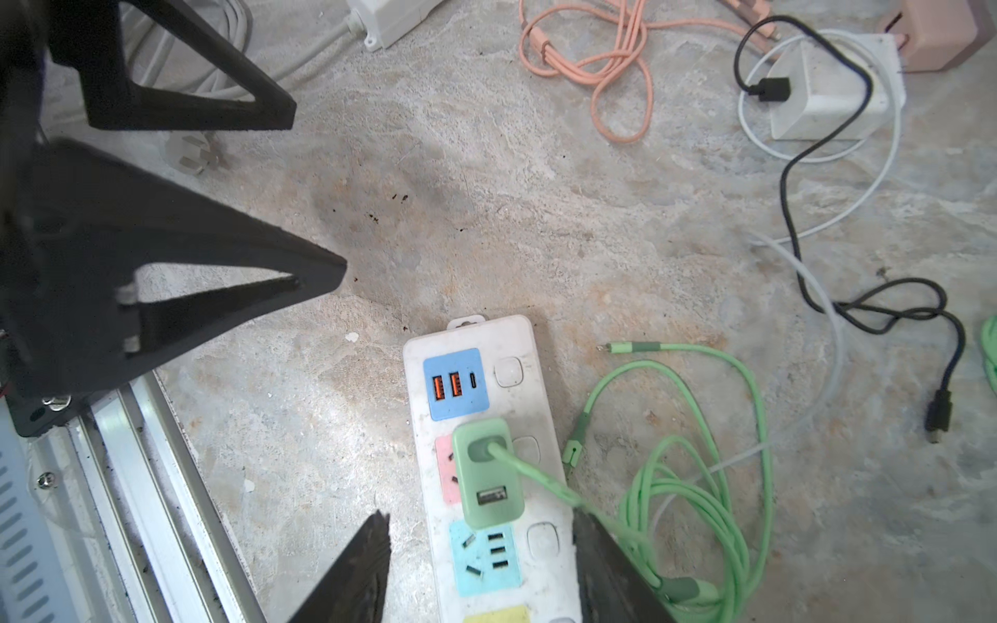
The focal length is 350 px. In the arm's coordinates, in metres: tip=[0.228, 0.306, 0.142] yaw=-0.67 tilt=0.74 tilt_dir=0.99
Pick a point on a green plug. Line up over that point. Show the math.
Green plug: at (489, 474)
Spot straight below the gripper: (486, 501)
Offset right in the image ≈ 0.002 m
Offset up in the image ≈ 0.009 m
Image right, in the arm's axes = (cos(yaw), sin(yaw)) = (cos(-0.67), sin(-0.67)) = (0.784, -0.621)
Image up, in the arm's axes = (-sin(yaw), cos(yaw)) = (0.621, 0.784)
Move = offset right × image right + offset up × image up = 0.002 × (0.784, -0.621) + 0.009 × (0.621, 0.784) = (0.007, 0.006) m
Target = tip + move = (0.228, 0.306) + (0.007, 0.006) = (0.235, 0.312) m
Distance to move = √(0.007² + 0.006²) = 0.009 m
Already lined up (within 0.02 m)? 0.009 < 0.02, so yes
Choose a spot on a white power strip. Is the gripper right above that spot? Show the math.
White power strip: at (518, 344)
Spot straight below the gripper: (486, 501)
Offset right in the image ≈ 0.017 m
Offset up in the image ≈ 0.071 m
Image right, in the arm's axes = (cos(yaw), sin(yaw)) = (cos(-0.67), sin(-0.67)) = (0.784, -0.621)
Image up, in the arm's axes = (-sin(yaw), cos(yaw)) = (0.621, 0.784)
Move = offset right × image right + offset up × image up = 0.017 × (0.784, -0.621) + 0.071 × (0.621, 0.784) = (0.057, 0.045) m
Target = tip + move = (0.228, 0.306) + (0.057, 0.045) = (0.285, 0.351) m
Distance to move = √(0.057² + 0.045²) = 0.073 m
Lined up (within 0.02 m)? 0.073 ≥ 0.02, so no
